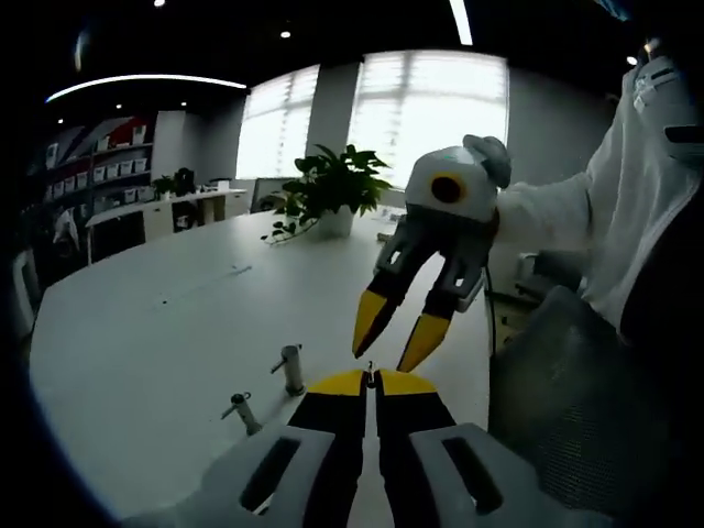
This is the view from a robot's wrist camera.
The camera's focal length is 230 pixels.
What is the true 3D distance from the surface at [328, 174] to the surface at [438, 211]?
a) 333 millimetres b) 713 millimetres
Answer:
b
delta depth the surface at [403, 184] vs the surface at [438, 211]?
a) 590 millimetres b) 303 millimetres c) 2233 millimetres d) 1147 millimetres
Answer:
c
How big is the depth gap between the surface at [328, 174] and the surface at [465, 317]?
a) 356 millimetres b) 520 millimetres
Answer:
a
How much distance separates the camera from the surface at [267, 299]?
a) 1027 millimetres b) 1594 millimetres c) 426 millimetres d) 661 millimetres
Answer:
c
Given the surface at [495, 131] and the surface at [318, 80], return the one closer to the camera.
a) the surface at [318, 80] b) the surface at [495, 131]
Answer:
b
